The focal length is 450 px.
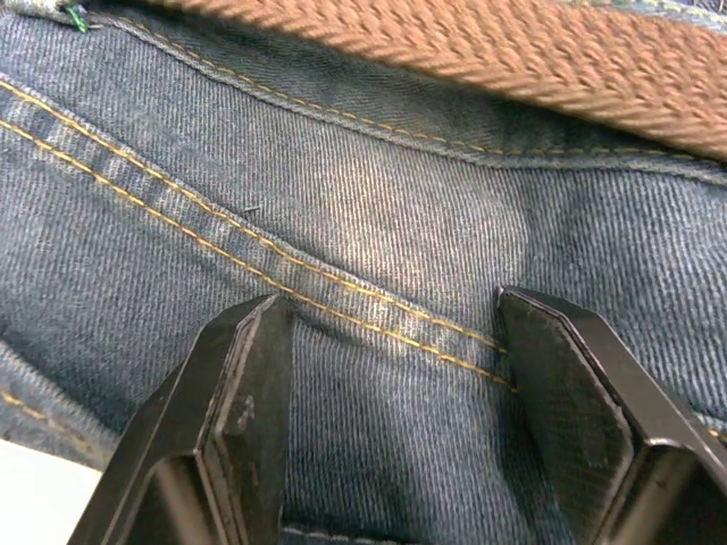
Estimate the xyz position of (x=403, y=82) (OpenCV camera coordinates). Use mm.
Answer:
(10, -45, 107)

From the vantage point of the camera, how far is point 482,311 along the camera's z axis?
100mm

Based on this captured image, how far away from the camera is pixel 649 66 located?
8.8cm

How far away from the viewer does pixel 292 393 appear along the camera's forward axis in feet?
0.31

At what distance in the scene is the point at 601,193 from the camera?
0.09 m

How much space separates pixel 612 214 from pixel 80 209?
0.377 feet

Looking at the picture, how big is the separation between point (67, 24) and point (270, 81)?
0.05m

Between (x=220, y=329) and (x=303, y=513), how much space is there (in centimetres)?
4.3

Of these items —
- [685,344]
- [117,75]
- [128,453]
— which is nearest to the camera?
[128,453]

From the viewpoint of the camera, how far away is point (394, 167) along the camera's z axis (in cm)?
10.8

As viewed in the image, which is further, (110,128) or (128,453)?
(110,128)

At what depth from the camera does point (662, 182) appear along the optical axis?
88 mm

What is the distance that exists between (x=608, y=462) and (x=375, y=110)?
8.8 centimetres

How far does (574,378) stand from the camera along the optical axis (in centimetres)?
6.9

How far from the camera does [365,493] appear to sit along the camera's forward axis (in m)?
0.09

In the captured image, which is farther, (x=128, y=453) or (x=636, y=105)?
(x=636, y=105)

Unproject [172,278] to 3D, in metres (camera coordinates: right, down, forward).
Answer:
(-0.042, 0.002, 0.098)

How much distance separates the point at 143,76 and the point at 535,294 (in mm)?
107

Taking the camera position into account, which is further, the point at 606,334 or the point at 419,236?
the point at 419,236

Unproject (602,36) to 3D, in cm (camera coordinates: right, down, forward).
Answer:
(4.9, -4.7, 9.0)

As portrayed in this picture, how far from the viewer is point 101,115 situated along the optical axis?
106 millimetres

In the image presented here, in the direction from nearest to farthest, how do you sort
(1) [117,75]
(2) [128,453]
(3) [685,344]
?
(2) [128,453]
(3) [685,344]
(1) [117,75]

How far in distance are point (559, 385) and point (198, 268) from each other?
0.08 meters
